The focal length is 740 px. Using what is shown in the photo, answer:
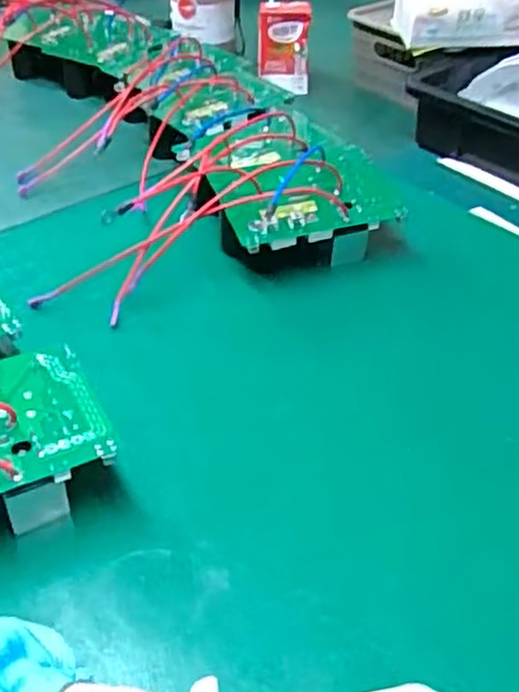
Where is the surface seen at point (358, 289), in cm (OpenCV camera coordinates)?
(9.0, -5.2, 67.4)

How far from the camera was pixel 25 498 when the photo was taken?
44.5 centimetres

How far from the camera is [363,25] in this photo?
1.00m

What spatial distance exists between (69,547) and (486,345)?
39.3 centimetres

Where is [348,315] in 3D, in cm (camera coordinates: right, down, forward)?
(8.0, -2.8, 66.7)

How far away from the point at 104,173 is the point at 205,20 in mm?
379

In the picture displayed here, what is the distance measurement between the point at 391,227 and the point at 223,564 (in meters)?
0.34

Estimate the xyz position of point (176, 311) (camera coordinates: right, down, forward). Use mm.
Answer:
(-75, -31, 666)

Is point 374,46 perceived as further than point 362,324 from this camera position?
Yes

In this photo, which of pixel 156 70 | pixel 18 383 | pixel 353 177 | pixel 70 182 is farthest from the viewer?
pixel 156 70

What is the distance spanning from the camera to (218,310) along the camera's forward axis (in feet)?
2.19

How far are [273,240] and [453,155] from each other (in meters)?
0.34

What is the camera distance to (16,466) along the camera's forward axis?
427 mm

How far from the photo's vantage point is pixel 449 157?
865 mm

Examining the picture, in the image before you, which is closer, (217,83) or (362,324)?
(362,324)

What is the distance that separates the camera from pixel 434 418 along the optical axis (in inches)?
25.76

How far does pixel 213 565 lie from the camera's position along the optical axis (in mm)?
623

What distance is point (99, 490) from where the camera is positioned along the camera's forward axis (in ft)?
1.59

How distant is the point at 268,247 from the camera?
637 millimetres

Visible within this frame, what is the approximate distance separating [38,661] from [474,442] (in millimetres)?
450

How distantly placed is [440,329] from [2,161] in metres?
0.55

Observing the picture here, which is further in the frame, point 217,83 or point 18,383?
point 217,83

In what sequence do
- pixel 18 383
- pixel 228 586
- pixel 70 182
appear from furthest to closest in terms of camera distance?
pixel 70 182, pixel 228 586, pixel 18 383
